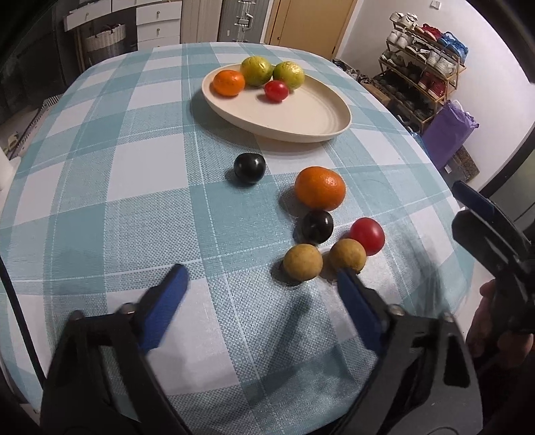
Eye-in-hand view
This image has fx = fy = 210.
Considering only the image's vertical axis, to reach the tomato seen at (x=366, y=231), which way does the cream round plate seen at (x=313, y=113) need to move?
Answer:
Down
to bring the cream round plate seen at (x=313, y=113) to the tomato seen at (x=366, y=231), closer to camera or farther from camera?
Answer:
Closer
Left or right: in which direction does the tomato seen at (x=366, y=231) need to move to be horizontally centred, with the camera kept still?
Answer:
Left
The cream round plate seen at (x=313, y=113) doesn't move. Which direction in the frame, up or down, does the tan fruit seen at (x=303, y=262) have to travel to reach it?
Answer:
Up
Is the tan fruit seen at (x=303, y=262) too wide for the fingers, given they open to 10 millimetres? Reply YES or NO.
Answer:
YES
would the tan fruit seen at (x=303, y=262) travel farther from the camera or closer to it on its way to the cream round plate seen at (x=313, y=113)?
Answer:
Farther
